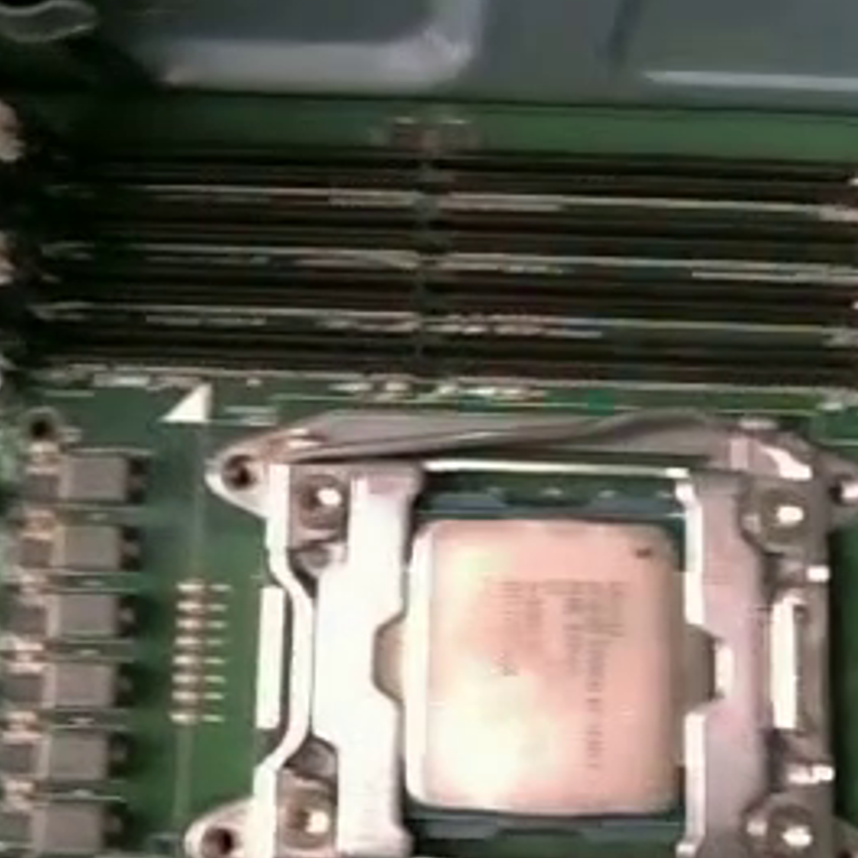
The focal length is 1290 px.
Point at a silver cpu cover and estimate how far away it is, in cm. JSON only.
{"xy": [524, 667], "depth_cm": 18.8}
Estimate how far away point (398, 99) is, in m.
0.214
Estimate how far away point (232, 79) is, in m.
0.213
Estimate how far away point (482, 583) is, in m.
0.190
